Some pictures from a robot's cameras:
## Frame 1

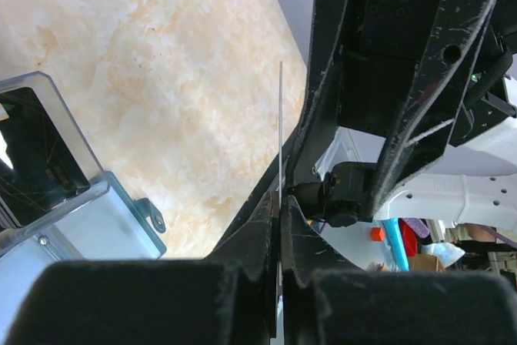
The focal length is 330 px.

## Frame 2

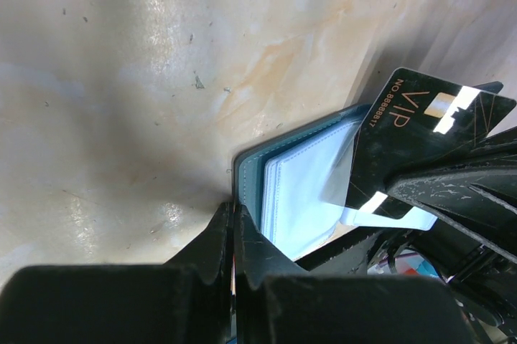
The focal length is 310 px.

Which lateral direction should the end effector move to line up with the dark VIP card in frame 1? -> left
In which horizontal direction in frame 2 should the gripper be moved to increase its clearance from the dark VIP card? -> left
